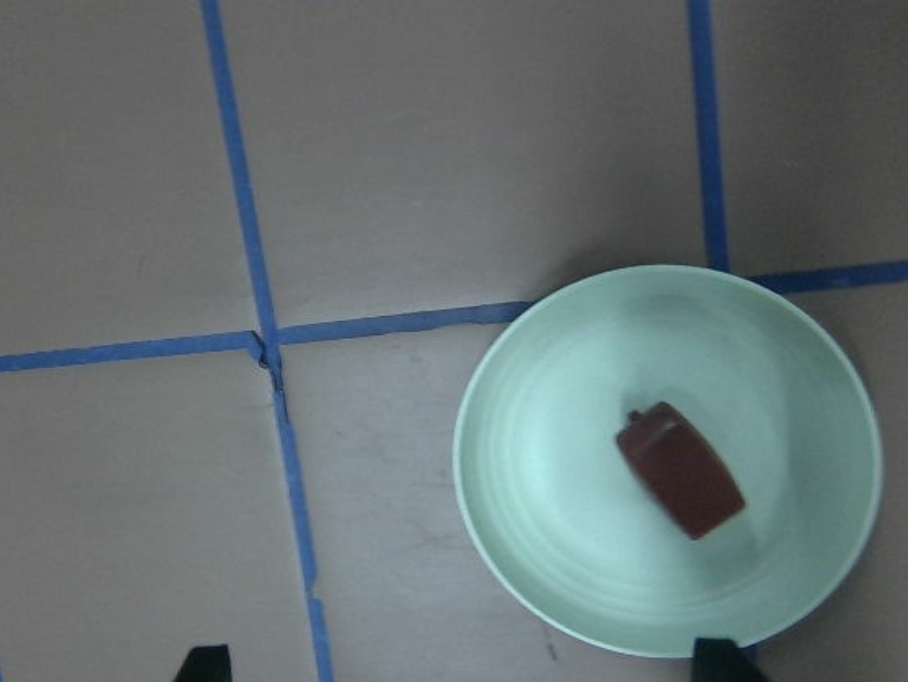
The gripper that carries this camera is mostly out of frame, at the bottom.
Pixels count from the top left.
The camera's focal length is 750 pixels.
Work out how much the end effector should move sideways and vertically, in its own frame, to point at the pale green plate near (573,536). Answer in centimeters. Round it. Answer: right: 8; down: 5
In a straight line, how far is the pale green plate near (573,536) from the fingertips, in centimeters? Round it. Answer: 26
